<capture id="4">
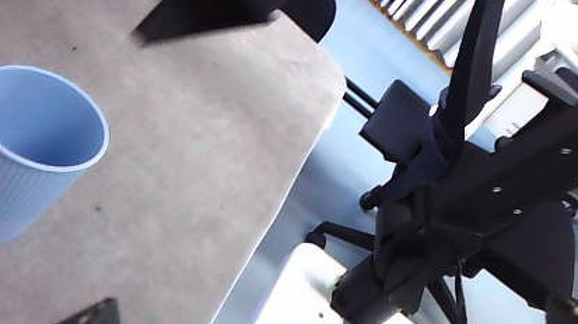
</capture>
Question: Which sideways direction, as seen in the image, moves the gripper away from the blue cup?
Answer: right

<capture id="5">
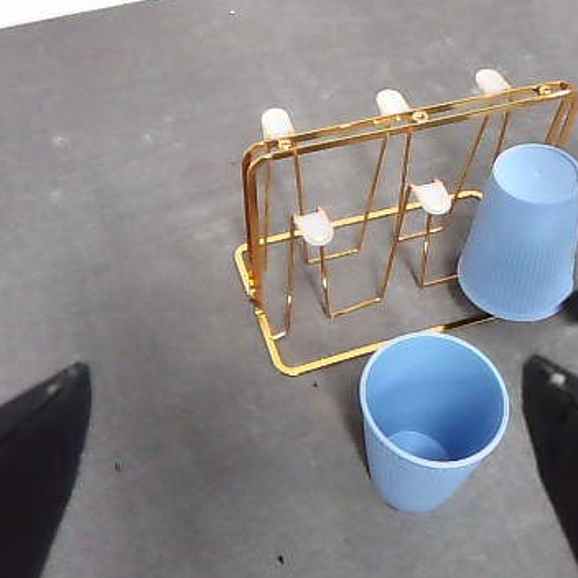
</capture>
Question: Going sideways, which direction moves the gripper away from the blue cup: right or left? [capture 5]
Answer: left

